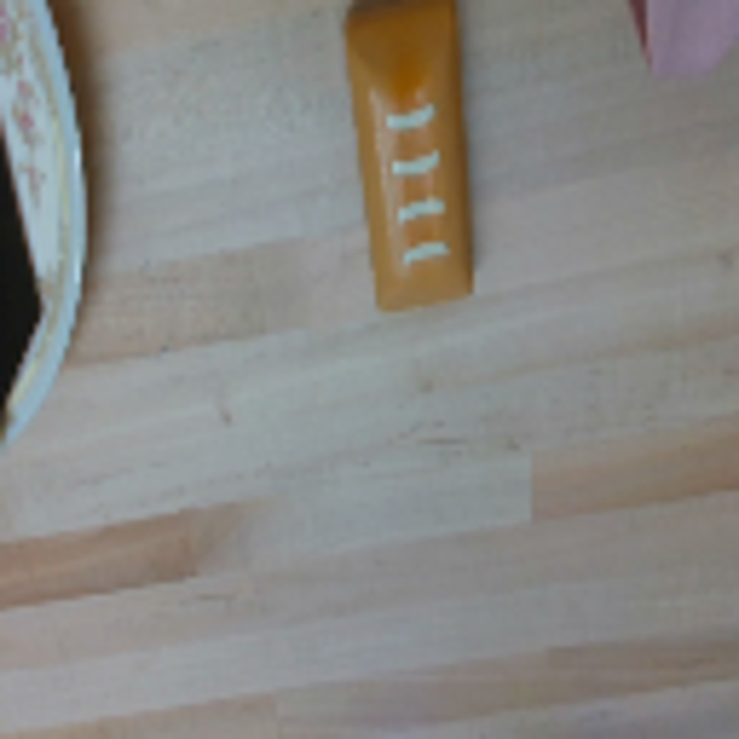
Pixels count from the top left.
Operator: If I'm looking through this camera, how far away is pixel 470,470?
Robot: Approximately 36.9 cm.
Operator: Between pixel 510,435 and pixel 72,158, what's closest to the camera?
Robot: Pixel 72,158.
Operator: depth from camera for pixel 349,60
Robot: Approximately 28.9 cm.
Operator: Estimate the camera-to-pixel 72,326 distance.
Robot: Approximately 33.1 cm.
